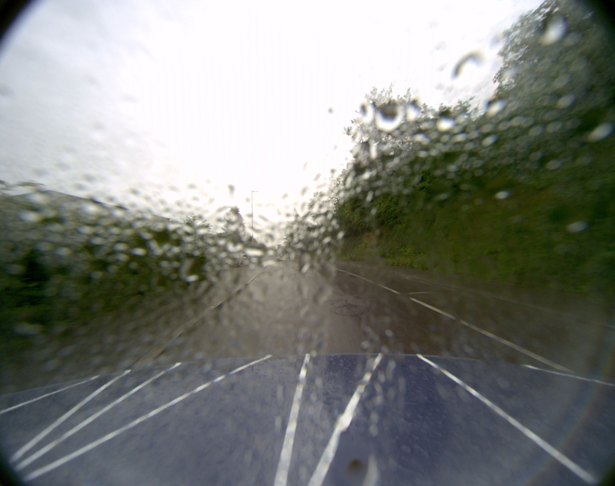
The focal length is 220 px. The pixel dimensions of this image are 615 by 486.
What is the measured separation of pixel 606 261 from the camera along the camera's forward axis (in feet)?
15.3

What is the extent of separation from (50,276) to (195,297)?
11.7 ft

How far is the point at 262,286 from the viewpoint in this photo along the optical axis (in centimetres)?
926

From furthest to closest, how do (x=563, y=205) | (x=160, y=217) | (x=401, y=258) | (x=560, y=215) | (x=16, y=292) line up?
(x=160, y=217) > (x=401, y=258) > (x=563, y=205) > (x=560, y=215) > (x=16, y=292)

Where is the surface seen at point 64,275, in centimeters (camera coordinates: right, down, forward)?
(-456, 56, 404)

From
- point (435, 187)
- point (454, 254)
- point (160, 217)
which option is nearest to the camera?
point (454, 254)

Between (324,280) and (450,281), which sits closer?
(450,281)

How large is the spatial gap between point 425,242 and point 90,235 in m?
13.0

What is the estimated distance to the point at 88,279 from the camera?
4.06m

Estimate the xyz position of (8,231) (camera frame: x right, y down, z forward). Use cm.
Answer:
(-413, -19, 297)

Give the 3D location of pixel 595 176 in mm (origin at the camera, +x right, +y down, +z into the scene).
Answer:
(7509, -1799, 5661)

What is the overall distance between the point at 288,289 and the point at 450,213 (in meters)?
9.12

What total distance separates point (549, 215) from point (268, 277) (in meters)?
11.0

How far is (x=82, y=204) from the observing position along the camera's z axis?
13961 mm

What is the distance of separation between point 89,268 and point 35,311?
1.07m

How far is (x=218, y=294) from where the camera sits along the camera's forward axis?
7.20 m

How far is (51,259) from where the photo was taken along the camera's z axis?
3619mm

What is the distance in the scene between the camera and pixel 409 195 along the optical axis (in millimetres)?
14696

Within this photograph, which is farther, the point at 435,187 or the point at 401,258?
the point at 401,258

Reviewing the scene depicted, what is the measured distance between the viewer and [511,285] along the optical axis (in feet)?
22.0

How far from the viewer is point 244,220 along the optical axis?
26.2 metres

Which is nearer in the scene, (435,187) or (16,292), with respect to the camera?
(16,292)

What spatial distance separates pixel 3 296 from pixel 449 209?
555 inches
